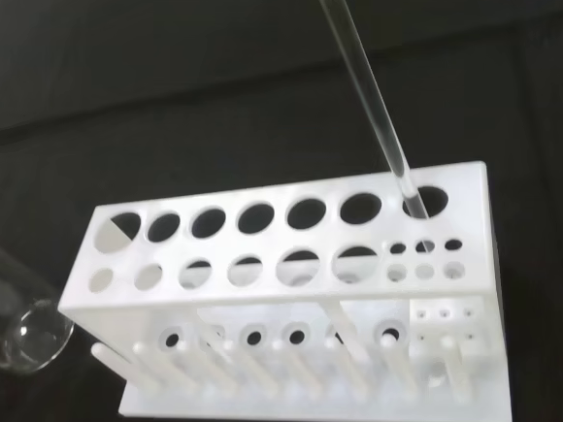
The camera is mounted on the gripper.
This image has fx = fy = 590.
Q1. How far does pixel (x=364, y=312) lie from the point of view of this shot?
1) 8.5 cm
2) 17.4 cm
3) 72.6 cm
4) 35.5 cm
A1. 4

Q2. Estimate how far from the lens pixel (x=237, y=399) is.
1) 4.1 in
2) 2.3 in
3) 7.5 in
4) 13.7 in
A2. 4

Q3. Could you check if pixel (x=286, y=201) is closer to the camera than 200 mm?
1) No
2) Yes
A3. 1

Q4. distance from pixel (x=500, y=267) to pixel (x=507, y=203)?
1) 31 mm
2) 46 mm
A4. 2

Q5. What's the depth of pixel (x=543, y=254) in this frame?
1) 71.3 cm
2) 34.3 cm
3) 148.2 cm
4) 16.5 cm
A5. 2

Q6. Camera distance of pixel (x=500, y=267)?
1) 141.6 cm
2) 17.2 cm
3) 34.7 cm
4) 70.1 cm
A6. 3

